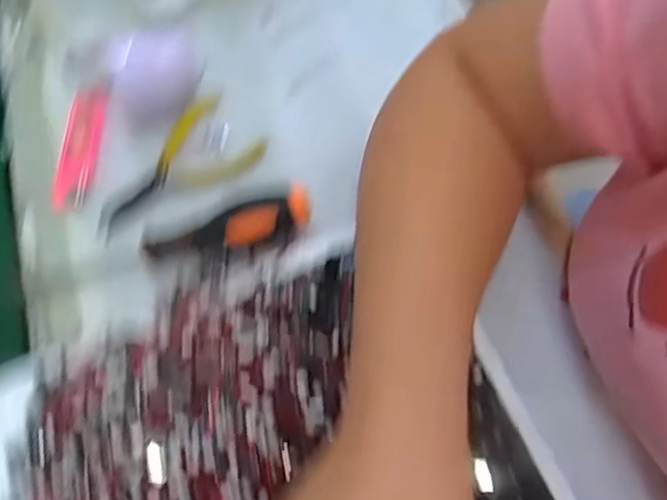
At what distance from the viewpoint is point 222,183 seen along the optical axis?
0.38m

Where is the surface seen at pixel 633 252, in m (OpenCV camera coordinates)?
(0.135, 0.001, 0.272)

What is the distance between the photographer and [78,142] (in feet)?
1.27

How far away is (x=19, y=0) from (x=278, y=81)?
0.696 ft

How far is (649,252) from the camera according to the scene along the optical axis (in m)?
0.26

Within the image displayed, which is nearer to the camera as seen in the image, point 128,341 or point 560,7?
point 560,7

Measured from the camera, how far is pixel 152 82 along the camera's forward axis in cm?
39.1

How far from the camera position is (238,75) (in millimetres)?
407

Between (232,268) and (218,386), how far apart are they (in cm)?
8.0

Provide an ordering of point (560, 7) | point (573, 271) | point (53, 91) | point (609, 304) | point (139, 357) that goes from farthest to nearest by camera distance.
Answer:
point (53, 91) > point (573, 271) > point (139, 357) > point (609, 304) > point (560, 7)

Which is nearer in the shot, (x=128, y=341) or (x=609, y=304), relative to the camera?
(x=609, y=304)

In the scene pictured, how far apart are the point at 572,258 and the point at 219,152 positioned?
230 millimetres

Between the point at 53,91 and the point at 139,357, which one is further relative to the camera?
the point at 53,91

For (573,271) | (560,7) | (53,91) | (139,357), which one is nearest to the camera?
(560,7)

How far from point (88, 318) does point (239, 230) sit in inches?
4.03

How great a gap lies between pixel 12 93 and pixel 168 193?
170mm

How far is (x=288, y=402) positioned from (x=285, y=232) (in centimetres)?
9.9

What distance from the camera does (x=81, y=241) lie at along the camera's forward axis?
1.242 feet

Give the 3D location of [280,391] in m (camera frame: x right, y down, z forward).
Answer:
(-0.028, 0.075, 0.315)

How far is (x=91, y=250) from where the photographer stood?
1.229ft

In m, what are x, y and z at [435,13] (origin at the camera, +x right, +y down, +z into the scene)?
(0.074, -0.172, 0.436)

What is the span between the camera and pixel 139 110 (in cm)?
38.9

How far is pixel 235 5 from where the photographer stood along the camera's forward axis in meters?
0.42
